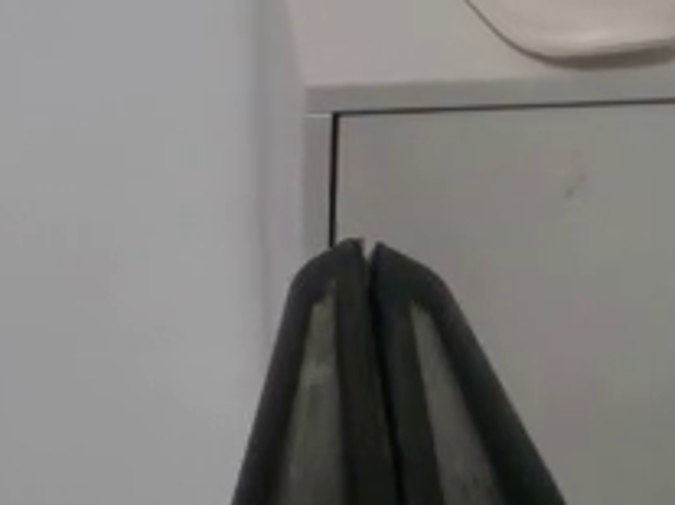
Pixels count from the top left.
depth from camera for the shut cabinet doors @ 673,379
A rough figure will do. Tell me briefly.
50 centimeters from the camera.

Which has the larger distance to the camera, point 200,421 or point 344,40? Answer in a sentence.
I'd go with point 200,421.

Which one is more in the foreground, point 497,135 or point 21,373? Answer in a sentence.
Point 497,135 is the nearer one.

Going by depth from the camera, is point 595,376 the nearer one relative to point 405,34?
nope

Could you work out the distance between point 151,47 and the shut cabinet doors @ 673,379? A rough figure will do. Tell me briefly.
approx 39 centimeters

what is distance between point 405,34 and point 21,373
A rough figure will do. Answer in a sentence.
The distance is about 52 centimeters.

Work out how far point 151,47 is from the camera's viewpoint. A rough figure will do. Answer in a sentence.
Its depth is about 69 centimeters.

